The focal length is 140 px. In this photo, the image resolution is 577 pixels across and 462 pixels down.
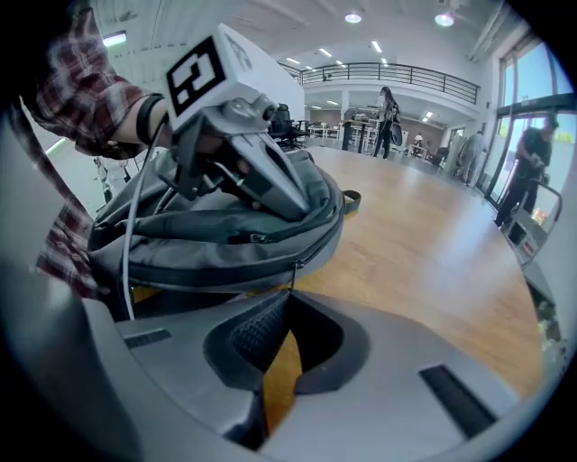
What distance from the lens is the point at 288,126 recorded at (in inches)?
111.65

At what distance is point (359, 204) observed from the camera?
0.259 m

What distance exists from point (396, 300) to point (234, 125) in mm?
238

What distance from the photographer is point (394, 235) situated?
19.5 cm

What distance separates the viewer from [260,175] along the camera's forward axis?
11.1 centimetres

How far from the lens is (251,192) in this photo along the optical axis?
0.398ft

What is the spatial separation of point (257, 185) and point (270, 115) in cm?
8.9

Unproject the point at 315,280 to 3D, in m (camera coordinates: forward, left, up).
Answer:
(0.146, -0.028, -0.061)

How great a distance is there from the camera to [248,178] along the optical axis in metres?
0.113

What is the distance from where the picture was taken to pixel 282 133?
271.4 cm

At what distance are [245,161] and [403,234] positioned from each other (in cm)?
25.7

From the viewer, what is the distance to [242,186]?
0.117 metres

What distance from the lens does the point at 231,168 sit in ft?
0.366

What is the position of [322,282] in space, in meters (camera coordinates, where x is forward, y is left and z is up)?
(0.142, -0.034, -0.063)

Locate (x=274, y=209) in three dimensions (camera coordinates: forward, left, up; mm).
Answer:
(135, 17, 16)
